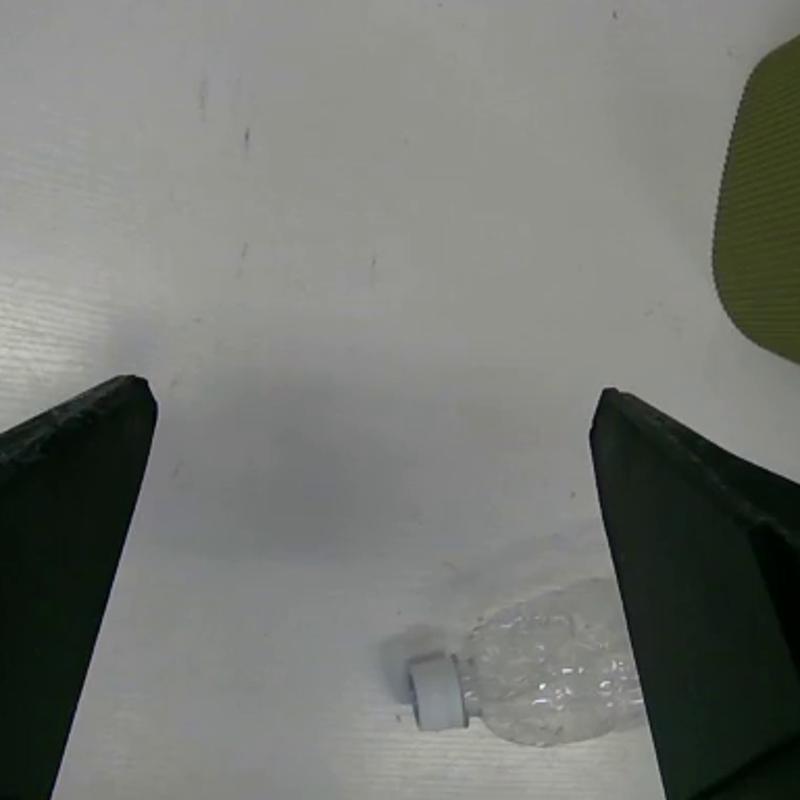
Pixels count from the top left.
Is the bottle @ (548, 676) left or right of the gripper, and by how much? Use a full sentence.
The left/right gap between the gripper fingers and the bottle @ (548, 676) measures 8.0 cm to the right.

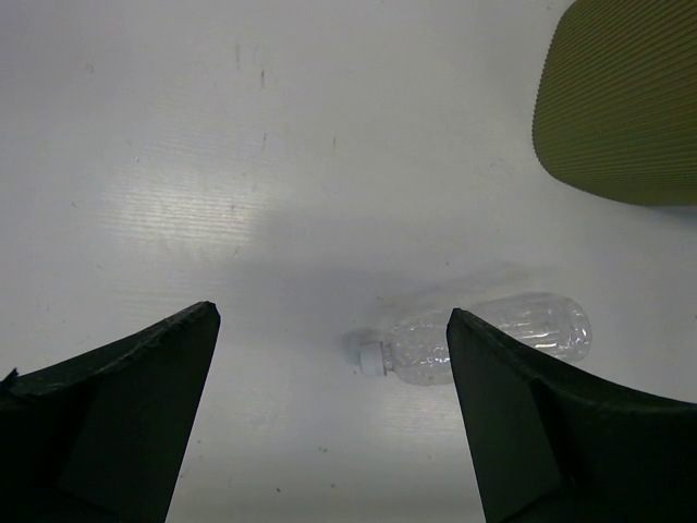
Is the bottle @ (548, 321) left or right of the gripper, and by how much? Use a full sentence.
The left/right gap between the gripper fingers and the bottle @ (548, 321) measures 21.7 cm to the right.

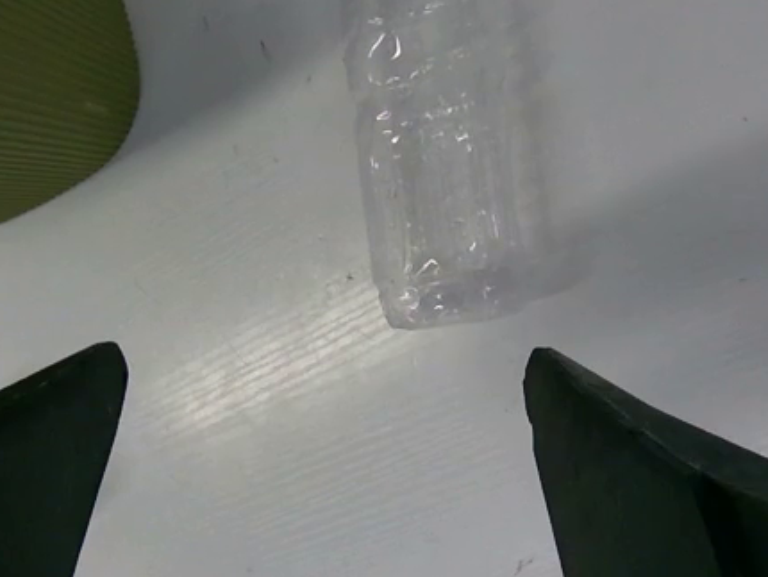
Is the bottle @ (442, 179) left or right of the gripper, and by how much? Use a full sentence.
The left/right gap between the gripper fingers and the bottle @ (442, 179) measures 4.8 cm to the right.

